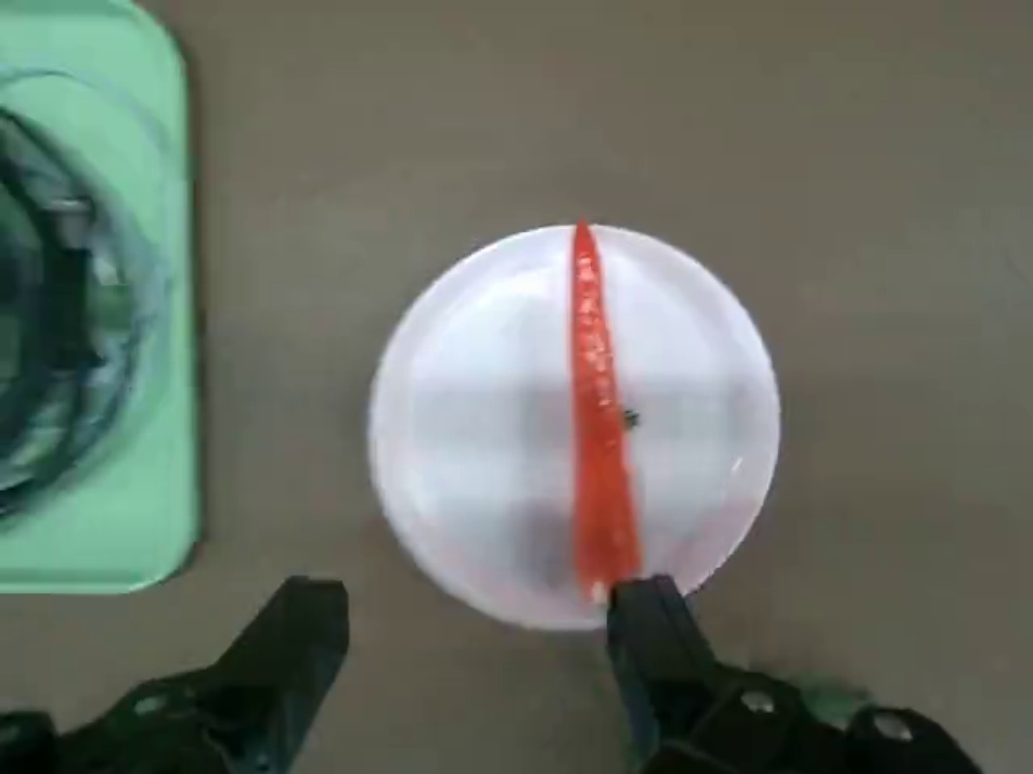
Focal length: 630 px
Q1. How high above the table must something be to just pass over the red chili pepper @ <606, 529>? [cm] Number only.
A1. 2.4

